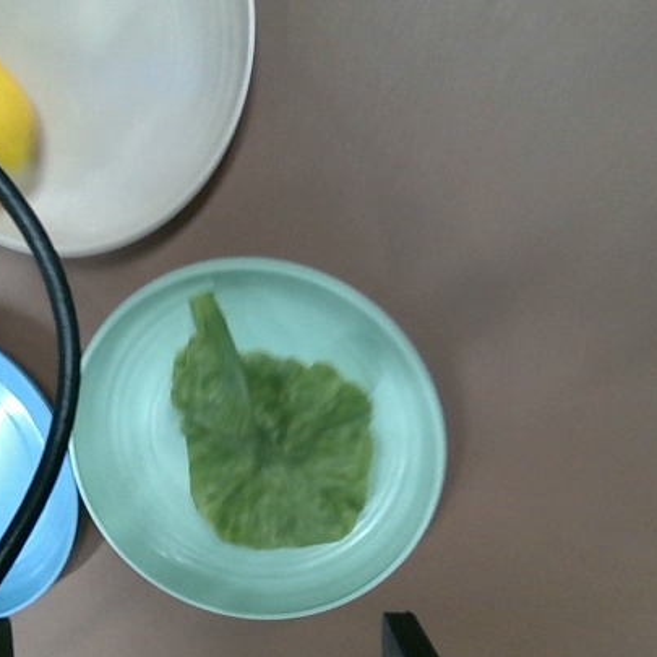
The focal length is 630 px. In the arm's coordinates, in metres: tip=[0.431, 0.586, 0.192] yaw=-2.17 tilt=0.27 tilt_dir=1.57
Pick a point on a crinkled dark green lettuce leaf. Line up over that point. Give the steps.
Crinkled dark green lettuce leaf: at (276, 430)
Where the gripper would land: (289, 420)
Offset right in the picture ≈ -0.006 m
Offset up in the picture ≈ -0.005 m
Picture right, in the arm's axes = (cos(yaw), sin(yaw)) = (cos(-2.17), sin(-2.17)) = (-0.564, -0.826)
Picture up, in the arm's axes = (-sin(yaw), cos(yaw)) = (0.826, -0.564)
Move = offset right × picture right + offset up × picture up = -0.006 × (-0.564, -0.826) + (-0.005) × (0.826, -0.564) = (-0.001, 0.008) m
New position = tip + move = (0.431, 0.586) + (-0.001, 0.008) = (0.430, 0.594) m
Length of the move = √((-0.001)² + 0.008²) = 0.008 m
Lined up to begin with (within 0.02 m)? 0.008 < 0.02, so yes
